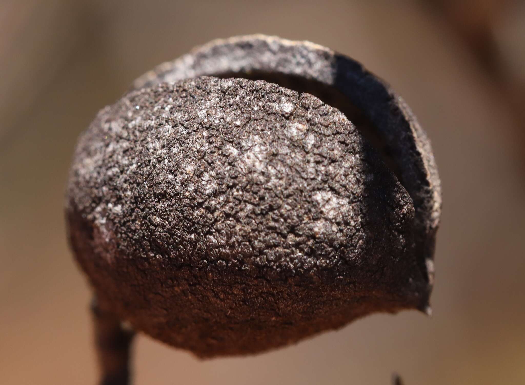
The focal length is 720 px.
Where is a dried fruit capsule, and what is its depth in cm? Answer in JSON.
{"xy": [253, 198], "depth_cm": 4.2}
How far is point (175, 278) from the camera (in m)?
0.04
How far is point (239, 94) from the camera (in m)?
0.04
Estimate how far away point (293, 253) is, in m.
0.04
